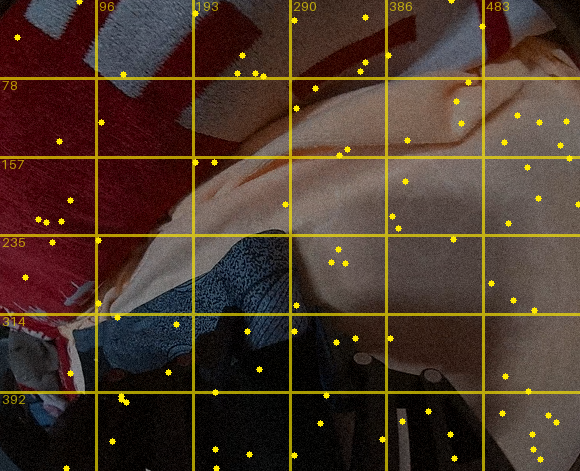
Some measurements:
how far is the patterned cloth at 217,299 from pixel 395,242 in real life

Roughly 105 mm in a straight line.

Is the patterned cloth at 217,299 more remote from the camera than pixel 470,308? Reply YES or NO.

YES

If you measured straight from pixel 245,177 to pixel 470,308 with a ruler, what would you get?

roughly 145 mm

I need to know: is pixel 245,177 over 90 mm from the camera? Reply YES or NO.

YES

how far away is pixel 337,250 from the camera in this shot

The camera is 126 mm from pixel 337,250.

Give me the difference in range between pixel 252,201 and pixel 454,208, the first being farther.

My estimate is 48 mm.

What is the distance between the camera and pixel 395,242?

112 mm from the camera.

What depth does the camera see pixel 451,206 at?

That's 99 mm.

